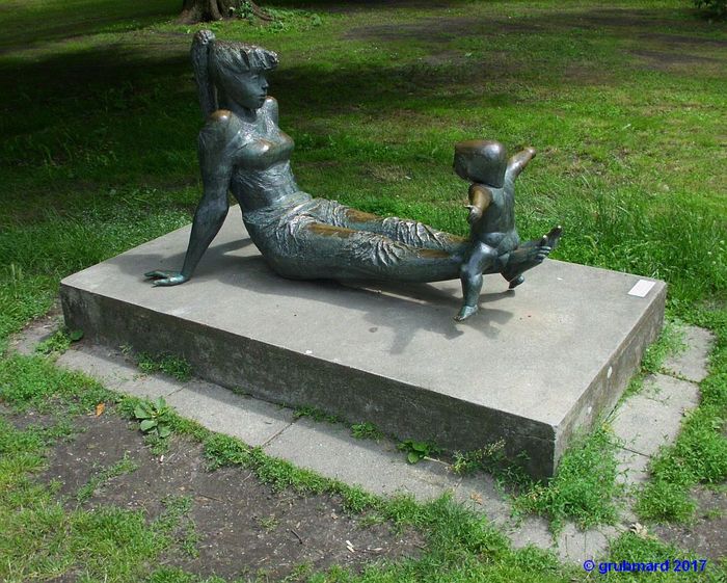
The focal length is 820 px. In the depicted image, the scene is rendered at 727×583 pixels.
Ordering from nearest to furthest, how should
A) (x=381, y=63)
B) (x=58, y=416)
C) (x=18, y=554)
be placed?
(x=18, y=554) → (x=58, y=416) → (x=381, y=63)

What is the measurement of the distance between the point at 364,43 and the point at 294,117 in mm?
4902

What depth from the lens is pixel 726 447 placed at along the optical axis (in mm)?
3664

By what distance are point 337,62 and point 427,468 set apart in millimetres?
10215

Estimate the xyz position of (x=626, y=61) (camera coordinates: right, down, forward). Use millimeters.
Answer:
(3868, -3372, 12109)

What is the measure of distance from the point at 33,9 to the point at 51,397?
19.4 meters

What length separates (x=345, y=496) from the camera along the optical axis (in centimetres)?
352

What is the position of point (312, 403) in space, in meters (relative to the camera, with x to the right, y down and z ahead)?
(-0.25, 0.55, 4.07)

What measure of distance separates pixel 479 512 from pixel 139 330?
89.0 inches

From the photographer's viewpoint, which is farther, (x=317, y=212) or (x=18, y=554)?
(x=317, y=212)

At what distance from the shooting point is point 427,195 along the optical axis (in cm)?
723

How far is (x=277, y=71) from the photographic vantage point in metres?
12.2

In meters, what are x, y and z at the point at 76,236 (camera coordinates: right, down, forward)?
(-2.23, -0.43, 6.41)

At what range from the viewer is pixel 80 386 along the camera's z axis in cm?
447

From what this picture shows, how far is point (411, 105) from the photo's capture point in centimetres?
1029

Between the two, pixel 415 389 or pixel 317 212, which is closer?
pixel 415 389

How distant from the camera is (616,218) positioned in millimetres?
5832

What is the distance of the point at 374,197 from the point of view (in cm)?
707

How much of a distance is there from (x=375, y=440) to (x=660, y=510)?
1272mm

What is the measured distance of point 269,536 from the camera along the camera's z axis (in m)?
3.36

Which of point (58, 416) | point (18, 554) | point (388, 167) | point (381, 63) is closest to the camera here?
point (18, 554)

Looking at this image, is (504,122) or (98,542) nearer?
(98,542)

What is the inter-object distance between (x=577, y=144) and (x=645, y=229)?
2867mm
